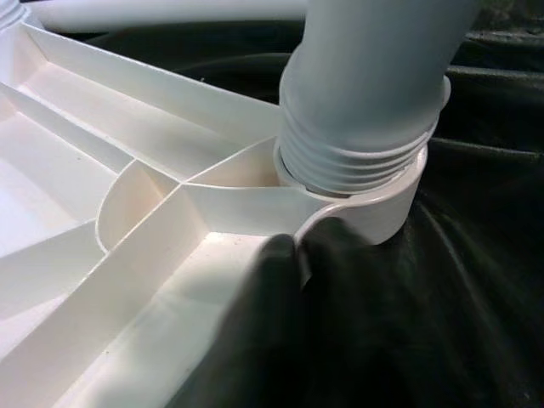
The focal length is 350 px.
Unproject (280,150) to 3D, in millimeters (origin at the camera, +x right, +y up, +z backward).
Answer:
(2, 18, -119)

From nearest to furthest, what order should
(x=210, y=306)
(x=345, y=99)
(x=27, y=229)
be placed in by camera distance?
(x=345, y=99), (x=210, y=306), (x=27, y=229)

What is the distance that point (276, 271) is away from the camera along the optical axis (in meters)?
0.073

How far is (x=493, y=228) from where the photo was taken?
0.505ft

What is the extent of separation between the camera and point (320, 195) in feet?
0.355

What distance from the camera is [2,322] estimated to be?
142 mm

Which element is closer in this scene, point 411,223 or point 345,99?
point 345,99

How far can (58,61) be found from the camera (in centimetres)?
27.0

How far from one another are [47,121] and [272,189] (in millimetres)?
189

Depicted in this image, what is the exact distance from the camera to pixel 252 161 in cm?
14.7

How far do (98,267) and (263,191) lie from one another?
0.061m

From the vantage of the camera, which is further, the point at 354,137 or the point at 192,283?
the point at 192,283

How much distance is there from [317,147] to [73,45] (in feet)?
0.781

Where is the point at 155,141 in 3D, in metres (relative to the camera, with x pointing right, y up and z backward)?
(-0.071, 0.037, -0.204)

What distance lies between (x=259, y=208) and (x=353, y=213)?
0.121 feet

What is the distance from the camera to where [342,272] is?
0.075 m

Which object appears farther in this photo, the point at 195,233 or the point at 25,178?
the point at 25,178

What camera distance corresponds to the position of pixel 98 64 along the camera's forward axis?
0.238 metres

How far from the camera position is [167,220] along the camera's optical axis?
0.133 meters

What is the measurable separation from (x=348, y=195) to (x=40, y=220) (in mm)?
172

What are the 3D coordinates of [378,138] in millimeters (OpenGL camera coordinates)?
(25, 16, -86)

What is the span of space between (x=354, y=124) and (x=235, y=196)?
0.059 meters

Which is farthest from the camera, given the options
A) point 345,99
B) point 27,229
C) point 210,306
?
point 27,229
